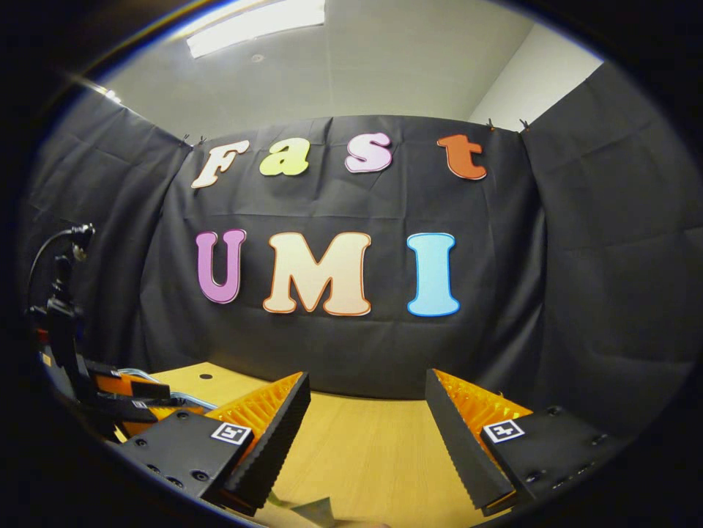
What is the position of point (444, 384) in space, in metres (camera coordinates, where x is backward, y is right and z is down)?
(-0.117, 0.055, 0.083)

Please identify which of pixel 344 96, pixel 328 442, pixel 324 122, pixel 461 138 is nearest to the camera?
pixel 328 442

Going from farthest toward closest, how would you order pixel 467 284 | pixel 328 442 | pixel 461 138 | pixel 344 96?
pixel 344 96, pixel 461 138, pixel 467 284, pixel 328 442

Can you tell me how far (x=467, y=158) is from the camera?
819 mm

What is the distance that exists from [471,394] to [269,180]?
3.467ft

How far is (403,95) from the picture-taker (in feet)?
5.842

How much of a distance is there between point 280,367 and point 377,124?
1249 millimetres

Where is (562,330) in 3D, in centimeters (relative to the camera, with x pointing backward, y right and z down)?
(-54.6, 74.3, 26.3)

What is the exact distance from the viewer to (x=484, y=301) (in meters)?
0.702

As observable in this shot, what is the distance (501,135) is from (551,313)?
0.941 metres

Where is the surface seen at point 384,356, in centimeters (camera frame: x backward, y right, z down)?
(-72.7, 10.8, 35.3)

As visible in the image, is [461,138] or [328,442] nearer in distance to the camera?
[328,442]

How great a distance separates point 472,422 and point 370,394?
77.2cm

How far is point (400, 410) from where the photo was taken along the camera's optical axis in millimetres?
614

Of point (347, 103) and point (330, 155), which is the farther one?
point (347, 103)

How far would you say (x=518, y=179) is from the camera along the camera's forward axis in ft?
2.431

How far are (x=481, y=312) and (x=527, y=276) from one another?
24.8cm

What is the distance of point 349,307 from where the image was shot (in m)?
0.778

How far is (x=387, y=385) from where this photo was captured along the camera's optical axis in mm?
708

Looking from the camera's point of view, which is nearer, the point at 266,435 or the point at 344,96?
the point at 266,435

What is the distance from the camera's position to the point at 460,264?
745 millimetres

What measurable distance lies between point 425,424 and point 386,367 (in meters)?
0.268

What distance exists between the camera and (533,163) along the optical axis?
0.718 m
